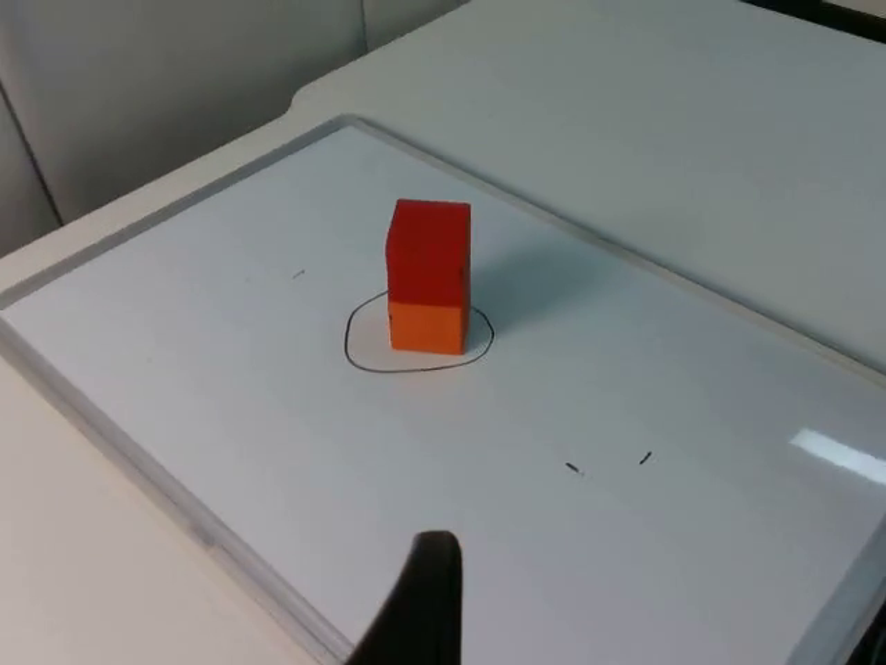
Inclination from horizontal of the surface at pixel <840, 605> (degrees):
2°
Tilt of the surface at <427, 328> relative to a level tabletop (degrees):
88°
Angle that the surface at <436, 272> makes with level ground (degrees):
89°
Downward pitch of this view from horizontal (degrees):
43°
